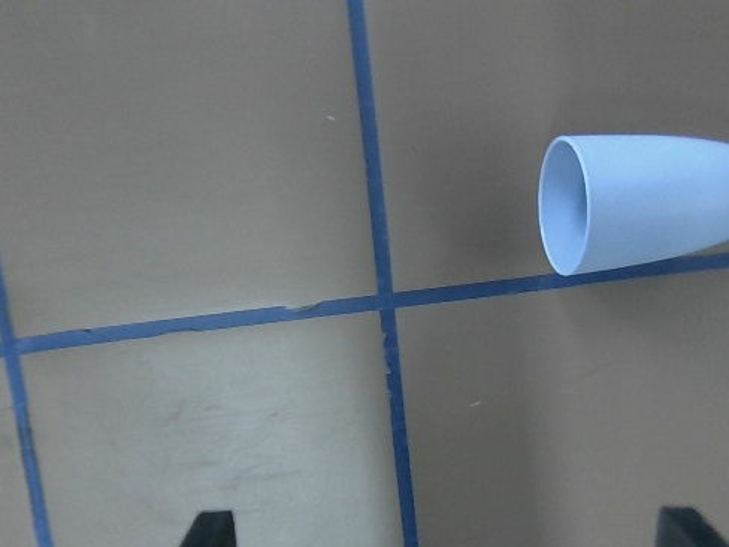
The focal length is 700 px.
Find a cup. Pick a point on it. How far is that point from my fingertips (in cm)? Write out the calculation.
Where the fingertips would meet: at (445, 525), depth: about 15.9 cm
Cup: at (626, 201), depth: about 36.9 cm
Ahead = object depth - fingertip depth = 36.9 - 15.9 = 21.0 cm
Right of the fingertips: about 11.1 cm
Down from the fingertips: about -12.1 cm
Total distance = sqrt(ahead^2 + right^2 + down^2) = sqrt(21.0^2 + 11.1^2 + (-12.1)^2) = 26.7 cm
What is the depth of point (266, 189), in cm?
42.7
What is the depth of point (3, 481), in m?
0.451
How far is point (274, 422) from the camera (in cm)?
45.1
